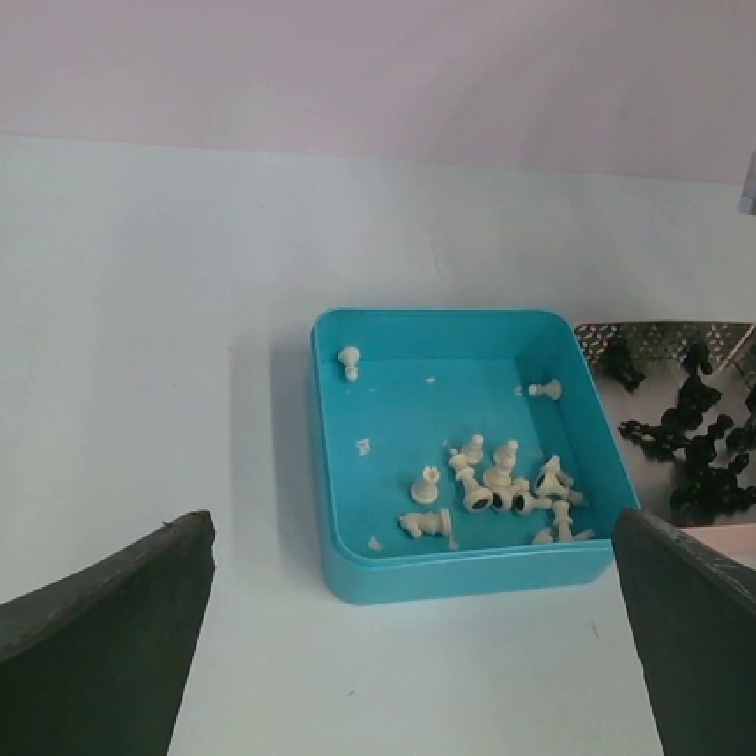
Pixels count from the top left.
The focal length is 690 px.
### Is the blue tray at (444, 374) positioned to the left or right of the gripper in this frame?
Right.

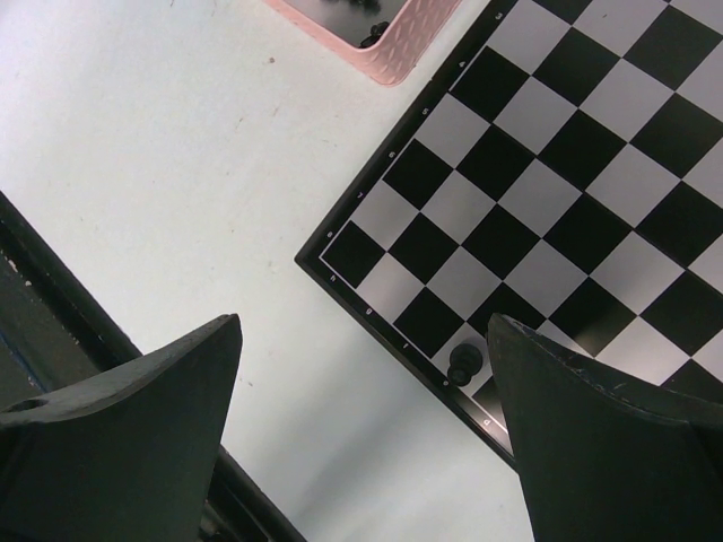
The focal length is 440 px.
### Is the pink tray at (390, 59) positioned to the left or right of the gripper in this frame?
Right.

